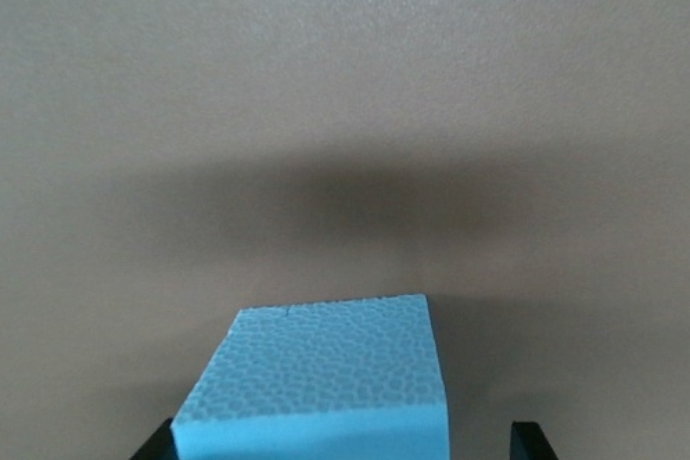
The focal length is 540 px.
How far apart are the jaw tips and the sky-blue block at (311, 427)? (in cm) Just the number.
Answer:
5.7
